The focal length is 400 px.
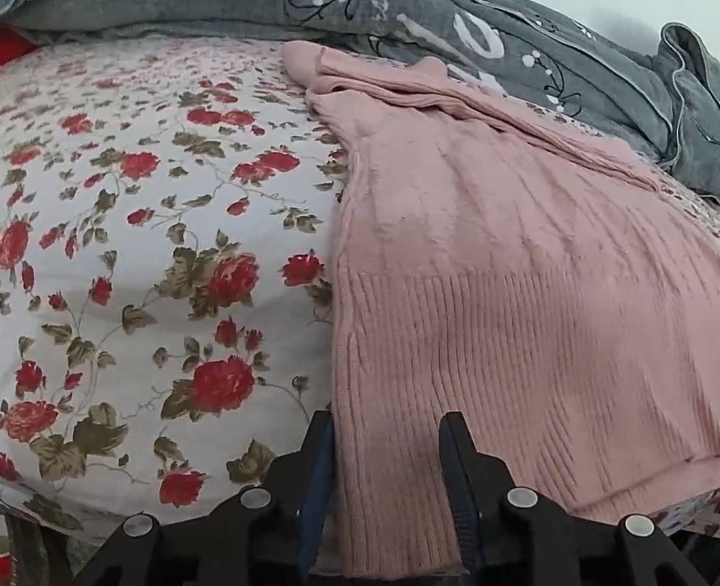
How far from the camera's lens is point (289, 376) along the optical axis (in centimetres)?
13.2

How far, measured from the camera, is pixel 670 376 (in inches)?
5.78

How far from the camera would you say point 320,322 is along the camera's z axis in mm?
140

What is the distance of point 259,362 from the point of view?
0.438 feet

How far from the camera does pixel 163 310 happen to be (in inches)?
5.18

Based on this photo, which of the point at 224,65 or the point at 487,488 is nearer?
the point at 487,488

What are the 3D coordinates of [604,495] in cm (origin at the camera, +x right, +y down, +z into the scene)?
(9.0, 7.4, 11.3)

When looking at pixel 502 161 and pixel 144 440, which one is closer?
pixel 144 440

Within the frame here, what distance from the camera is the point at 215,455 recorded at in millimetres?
111

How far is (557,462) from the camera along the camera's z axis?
0.387 feet

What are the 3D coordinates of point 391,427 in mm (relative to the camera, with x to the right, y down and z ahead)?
(9, 40, 114)

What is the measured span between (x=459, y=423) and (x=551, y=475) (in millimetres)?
48

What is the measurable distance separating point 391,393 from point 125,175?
0.15 metres

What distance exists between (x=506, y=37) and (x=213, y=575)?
0.68m

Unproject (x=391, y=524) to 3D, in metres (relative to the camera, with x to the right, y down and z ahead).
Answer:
(0.008, 0.067, 0.101)

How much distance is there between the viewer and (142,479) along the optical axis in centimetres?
9.9

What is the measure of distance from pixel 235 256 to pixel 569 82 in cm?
64.4

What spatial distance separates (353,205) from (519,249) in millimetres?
70

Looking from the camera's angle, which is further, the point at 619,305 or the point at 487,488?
the point at 619,305

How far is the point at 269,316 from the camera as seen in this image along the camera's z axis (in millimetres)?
138

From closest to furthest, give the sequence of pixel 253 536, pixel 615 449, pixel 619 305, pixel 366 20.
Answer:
pixel 253 536 < pixel 615 449 < pixel 619 305 < pixel 366 20

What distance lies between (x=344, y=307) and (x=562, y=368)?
0.09 metres

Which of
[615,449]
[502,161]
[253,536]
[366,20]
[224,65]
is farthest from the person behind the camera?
[366,20]
